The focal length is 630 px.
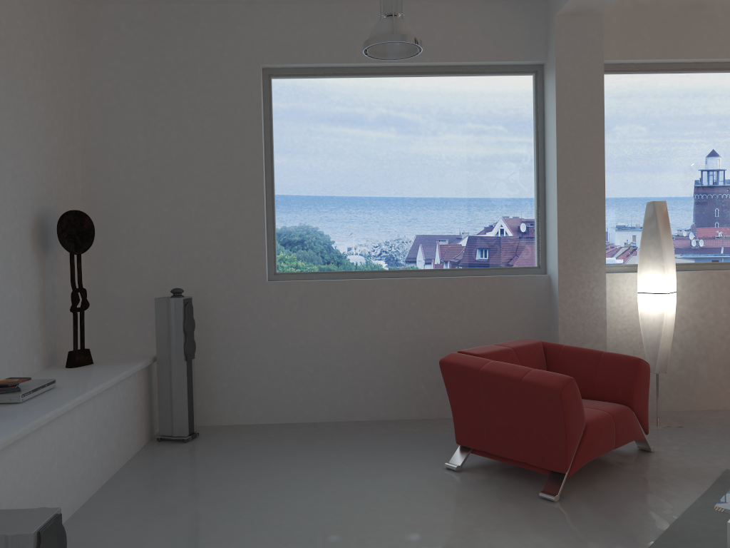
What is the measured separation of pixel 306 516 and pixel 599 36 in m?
4.27

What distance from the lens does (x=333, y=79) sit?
17.7 feet

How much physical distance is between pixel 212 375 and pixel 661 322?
365 centimetres

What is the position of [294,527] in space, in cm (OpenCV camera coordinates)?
(-37, 132, 330)

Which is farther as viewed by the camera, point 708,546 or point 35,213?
point 35,213

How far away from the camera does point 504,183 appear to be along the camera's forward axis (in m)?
5.47

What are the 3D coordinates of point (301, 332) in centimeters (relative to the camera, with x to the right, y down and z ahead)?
(-53, 50, 533)

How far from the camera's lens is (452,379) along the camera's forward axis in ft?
13.7

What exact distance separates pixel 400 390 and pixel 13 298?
2994 millimetres

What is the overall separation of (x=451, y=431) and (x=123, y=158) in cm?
347

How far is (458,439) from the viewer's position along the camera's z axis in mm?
4183

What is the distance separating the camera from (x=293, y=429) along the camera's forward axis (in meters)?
5.16

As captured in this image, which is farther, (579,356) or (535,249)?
(535,249)

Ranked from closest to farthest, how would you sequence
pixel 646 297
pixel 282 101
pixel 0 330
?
pixel 0 330 → pixel 646 297 → pixel 282 101

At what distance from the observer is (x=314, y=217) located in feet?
17.8

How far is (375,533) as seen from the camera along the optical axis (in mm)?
3211

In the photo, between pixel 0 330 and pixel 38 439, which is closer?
pixel 38 439

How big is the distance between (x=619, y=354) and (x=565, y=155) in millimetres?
1731

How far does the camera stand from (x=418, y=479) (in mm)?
3951

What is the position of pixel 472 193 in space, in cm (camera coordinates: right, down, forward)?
(93, -70, 546)

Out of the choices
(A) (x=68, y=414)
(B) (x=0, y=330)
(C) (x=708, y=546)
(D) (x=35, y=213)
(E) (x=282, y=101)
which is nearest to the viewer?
(C) (x=708, y=546)

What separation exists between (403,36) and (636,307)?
10.3ft

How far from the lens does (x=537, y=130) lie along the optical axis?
5448mm
